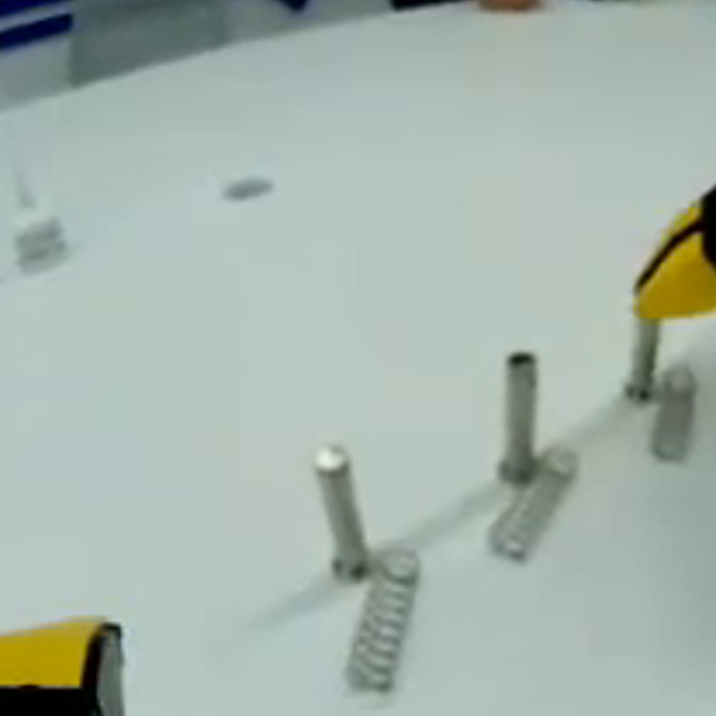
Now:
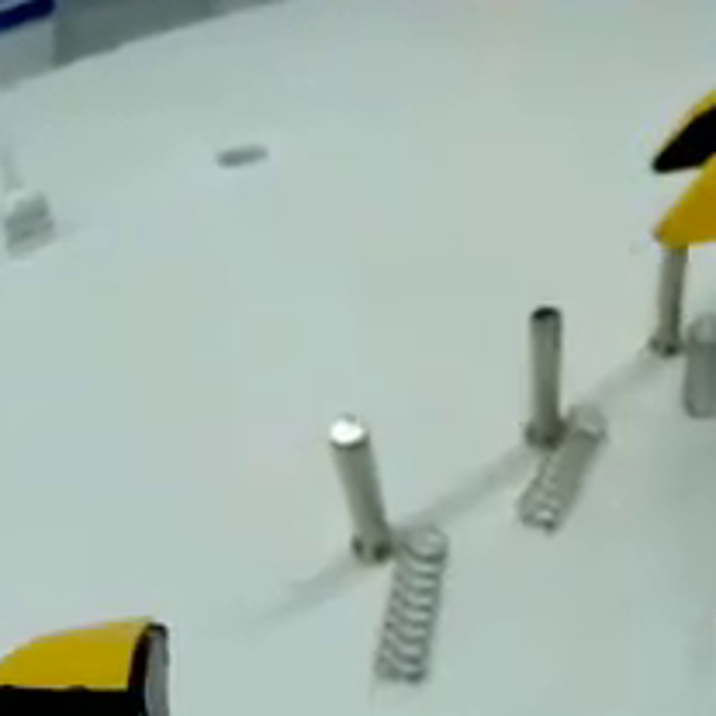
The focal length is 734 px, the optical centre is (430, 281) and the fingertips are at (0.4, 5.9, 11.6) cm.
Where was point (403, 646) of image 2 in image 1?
[374, 658]
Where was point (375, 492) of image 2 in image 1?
[355, 517]
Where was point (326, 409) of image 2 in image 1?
[314, 437]
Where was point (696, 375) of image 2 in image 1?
[667, 421]
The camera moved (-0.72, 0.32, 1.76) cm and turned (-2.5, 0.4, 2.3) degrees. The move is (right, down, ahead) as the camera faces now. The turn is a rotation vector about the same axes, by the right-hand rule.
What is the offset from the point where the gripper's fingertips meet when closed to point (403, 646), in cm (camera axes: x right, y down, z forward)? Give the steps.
Same point in image 1: (374, 658)
Lens distortion: too large to triangulate
Depth ≈ 20.4 cm
Right of the camera ≈ -0.8 cm
Down from the camera ≈ 11.1 cm
Offset = (right, down, depth) - fingertips = (-0.8, 11.1, 20.4) - (0.4, 5.9, 11.6) = (-1.2, 5.2, 8.8) cm
Between the fingers? no
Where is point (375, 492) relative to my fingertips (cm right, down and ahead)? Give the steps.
Same point in image 1: (355, 517)
Lens distortion: too large to triangulate
Depth ≈ 22.2 cm
Right of the camera ≈ -1.7 cm
Down from the camera ≈ 6.6 cm
Offset = (right, down, depth) - fingertips = (-1.7, 6.6, 22.2) - (0.4, 5.9, 11.6) = (-2.1, 0.7, 10.6) cm
Between the fingers? no
